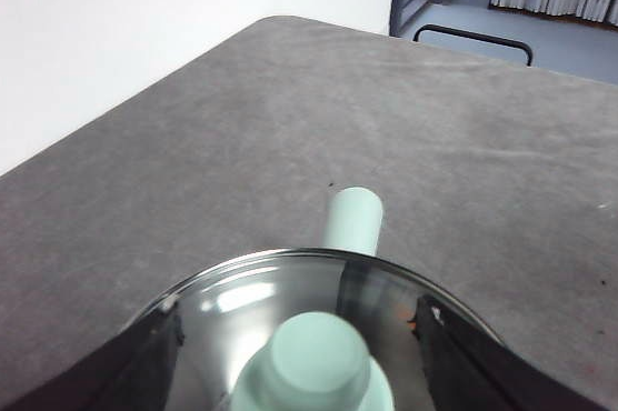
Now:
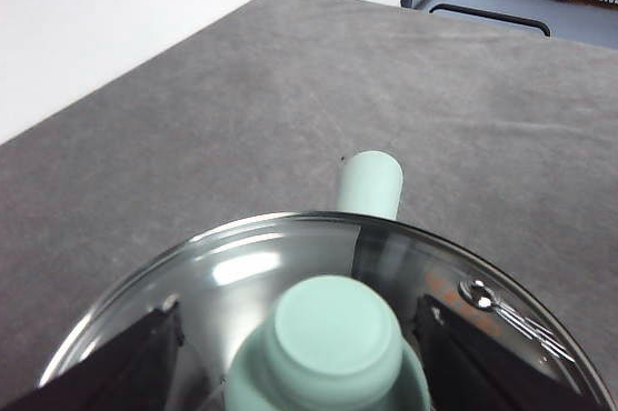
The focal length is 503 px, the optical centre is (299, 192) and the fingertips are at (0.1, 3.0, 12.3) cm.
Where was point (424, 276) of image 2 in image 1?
[401, 304]
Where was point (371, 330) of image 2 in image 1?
[347, 357]
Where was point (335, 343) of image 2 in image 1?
[320, 369]
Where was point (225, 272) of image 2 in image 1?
[227, 301]
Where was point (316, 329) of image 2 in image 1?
[305, 357]
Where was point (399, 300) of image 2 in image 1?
[376, 326]
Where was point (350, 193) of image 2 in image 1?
[336, 228]
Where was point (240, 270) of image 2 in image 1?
[240, 299]
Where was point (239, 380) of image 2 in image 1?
[240, 397]
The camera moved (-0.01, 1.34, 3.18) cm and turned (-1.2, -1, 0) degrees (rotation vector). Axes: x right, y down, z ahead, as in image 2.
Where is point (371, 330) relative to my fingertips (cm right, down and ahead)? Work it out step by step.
Match in image 1: (347, 357)
Lens distortion: small
With the camera's turn undone = (347, 357) rotated by (1.2, 1, 0) degrees = (356, 346)
Shift in y = 346 - 330 = 16 px
Pixels from centre = 346 - 192 = 154 px
Depth = (focal length × move down - pixels from centre × move ahead) / shift = (503 × 1.34 - 154 × 3.18) / 16 = (674.02 - 489.72) / 16 = 184.3 / 16 = 11.5 cm
Right of the camera = (x - centre x) × depth / focal length = (371 - 299) × 11.5 / 503 = 1.6 cm
Down from the camera = (y - centre y) × depth / focal length = (330 - 192) × 11.5 / 503 = 3.2 cm
From the fingertips = (right, down, depth) - fingertips = (1.6, 3.2, 11.5) - (0.1, 3.0, 12.3) = (1.5, 0.2, -0.8) cm
Between the fingers? yes
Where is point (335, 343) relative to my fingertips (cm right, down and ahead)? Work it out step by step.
Match in image 1: (320, 369)
Lens distortion: small
With the camera's turn undone = (320, 369) rotated by (1.2, 1, 0) degrees = (329, 357)
Shift in y = 357 - 343 = 14 px
Pixels from centre = 357 - 192 = 165 px
Depth = (focal length × move down - pixels from centre × move ahead) / shift = (503 × 1.34 - 165 × 3.18) / 14 = (674.02 - 524.7) / 14 = 149.32 / 14 = 10.7 cm
Right of the camera = (x - centre x) × depth / focal length = (335 - 299) × 10.7 / 503 = 0.8 cm
Down from the camera = (y - centre y) × depth / focal length = (343 - 192) × 10.7 / 503 = 3.2 cm
From the fingertips = (right, down, depth) - fingertips = (0.8, 3.2, 10.7) - (0.1, 3.0, 12.3) = (0.7, 0.2, -1.6) cm
Between the fingers? yes
